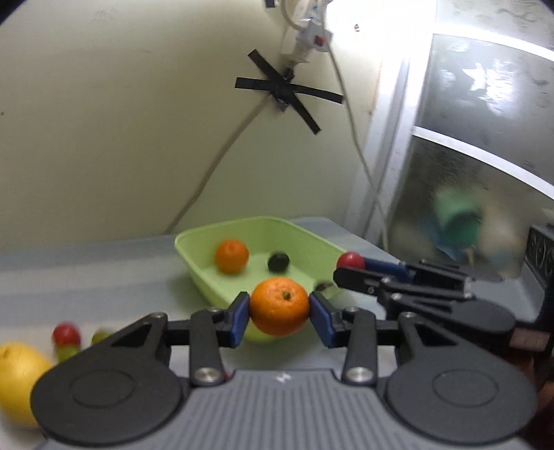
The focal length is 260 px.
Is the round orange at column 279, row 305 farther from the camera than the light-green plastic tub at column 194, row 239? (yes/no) no
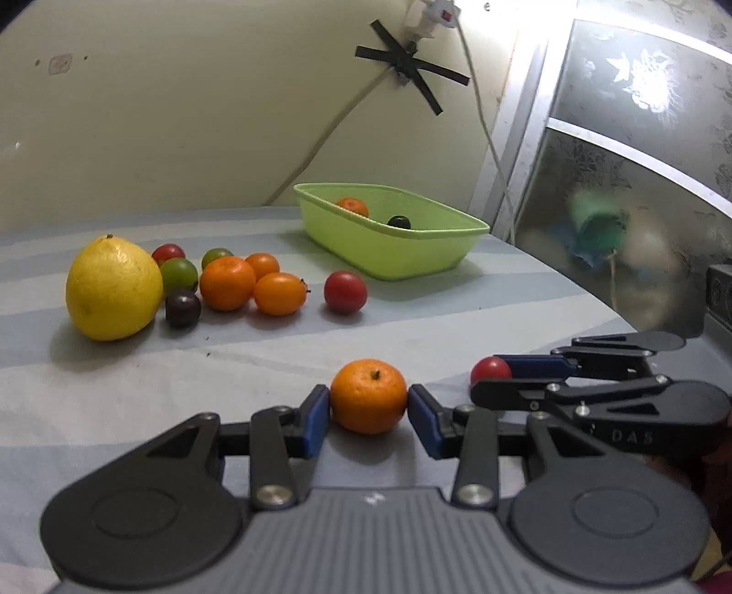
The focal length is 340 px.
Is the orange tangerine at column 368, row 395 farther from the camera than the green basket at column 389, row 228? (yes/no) no
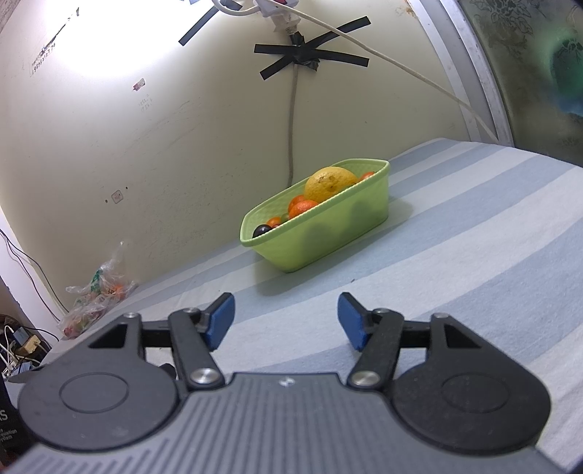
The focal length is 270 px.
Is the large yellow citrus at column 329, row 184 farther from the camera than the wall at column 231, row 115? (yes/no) no
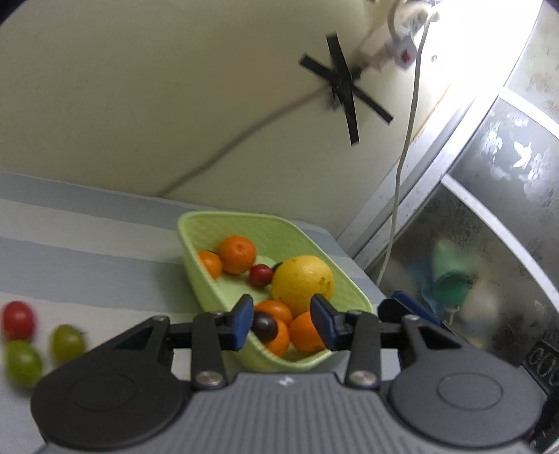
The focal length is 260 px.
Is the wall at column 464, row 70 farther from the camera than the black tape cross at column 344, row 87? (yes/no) yes
